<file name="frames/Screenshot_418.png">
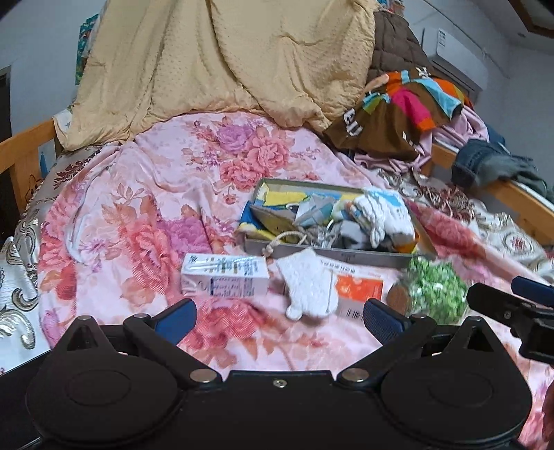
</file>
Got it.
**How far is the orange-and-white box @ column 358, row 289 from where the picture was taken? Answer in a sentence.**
The depth is 318 mm.

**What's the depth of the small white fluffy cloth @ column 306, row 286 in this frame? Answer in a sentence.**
It's roughly 304 mm from the lens.

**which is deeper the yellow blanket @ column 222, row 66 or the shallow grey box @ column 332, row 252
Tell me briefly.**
Looks like the yellow blanket.

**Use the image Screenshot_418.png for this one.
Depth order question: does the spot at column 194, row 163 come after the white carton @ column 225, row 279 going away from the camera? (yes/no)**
yes

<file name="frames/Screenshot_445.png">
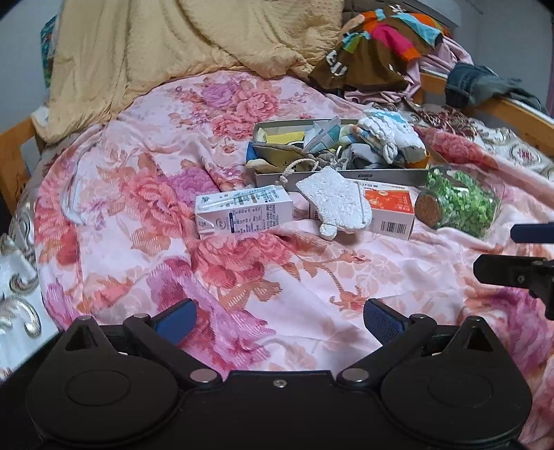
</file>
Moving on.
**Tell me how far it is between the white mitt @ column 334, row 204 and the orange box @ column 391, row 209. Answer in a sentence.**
My estimate is 68 mm.

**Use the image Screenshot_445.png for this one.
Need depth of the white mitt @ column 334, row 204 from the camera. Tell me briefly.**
Somewhere near 275 mm.

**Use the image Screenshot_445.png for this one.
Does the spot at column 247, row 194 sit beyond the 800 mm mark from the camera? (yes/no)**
no

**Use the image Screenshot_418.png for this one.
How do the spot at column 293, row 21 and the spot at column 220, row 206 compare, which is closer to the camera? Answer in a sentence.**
The spot at column 220, row 206 is closest.

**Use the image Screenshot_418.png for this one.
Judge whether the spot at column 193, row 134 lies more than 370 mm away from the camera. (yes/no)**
yes

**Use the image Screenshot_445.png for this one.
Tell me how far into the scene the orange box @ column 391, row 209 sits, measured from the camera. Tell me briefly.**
Approximately 275 mm.

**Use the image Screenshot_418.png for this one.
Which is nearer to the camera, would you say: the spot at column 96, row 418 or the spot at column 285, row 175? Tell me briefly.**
Looks like the spot at column 96, row 418.

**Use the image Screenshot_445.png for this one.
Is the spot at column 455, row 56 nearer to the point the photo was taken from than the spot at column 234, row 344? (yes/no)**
no

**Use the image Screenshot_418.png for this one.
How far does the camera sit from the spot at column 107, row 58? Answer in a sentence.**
I'd estimate 681 mm.

